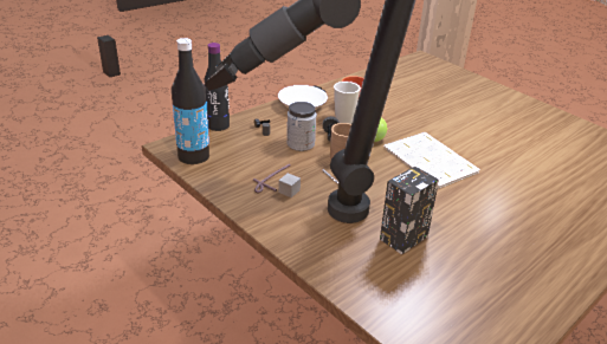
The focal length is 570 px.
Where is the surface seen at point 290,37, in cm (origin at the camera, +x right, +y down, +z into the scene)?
(-2.0, -21.8, 93.1)

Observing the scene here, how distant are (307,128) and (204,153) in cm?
25.8

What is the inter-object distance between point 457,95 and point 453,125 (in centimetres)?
21.1

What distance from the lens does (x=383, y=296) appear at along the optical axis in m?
1.078

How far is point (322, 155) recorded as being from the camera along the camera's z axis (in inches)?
58.23

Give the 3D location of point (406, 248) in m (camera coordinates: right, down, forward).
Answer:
(0.213, 0.159, 1.175)

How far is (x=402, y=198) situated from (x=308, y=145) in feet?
1.416

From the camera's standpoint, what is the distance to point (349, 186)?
1.197 metres

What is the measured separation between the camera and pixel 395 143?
4.993 feet

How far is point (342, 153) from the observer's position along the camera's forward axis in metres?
1.229

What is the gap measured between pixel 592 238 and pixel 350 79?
31.49 inches

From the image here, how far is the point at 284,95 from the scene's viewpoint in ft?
5.585

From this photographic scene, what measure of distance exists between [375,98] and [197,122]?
46.3 centimetres

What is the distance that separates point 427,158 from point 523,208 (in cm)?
27.6

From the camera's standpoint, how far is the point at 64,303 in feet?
6.244

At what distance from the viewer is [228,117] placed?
1.567 metres

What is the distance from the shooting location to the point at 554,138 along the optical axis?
62.67 inches

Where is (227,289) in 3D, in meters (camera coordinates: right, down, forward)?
(-0.249, 0.391, 1.961)
